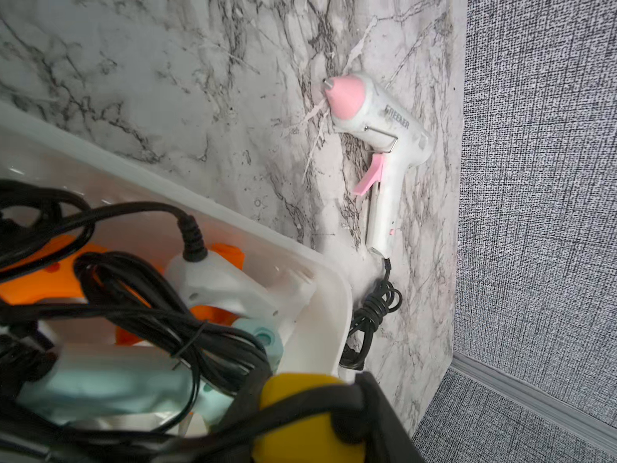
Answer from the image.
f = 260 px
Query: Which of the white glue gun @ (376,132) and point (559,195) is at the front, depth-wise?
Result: white glue gun @ (376,132)
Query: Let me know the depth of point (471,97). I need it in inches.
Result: 17.6
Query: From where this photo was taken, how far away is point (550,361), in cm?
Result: 57.7
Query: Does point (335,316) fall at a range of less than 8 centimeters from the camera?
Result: No.
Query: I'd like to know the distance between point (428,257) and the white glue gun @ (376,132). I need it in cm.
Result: 27.7
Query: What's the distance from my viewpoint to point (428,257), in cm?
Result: 42.9
